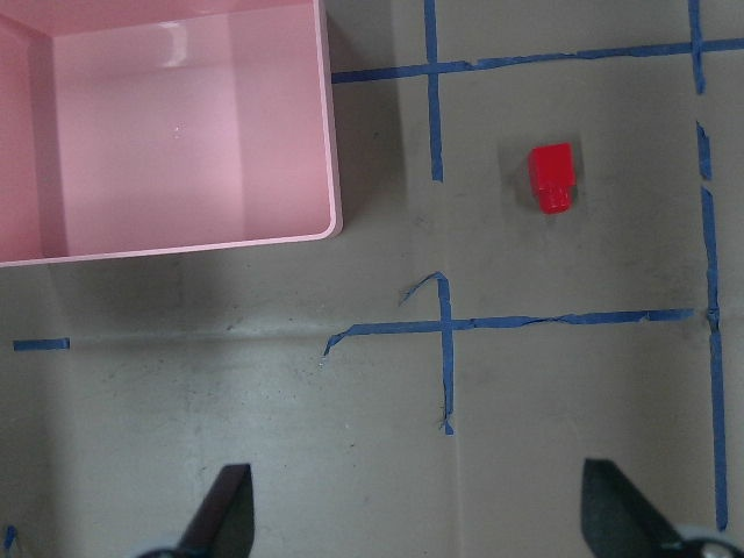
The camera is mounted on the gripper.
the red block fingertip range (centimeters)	36
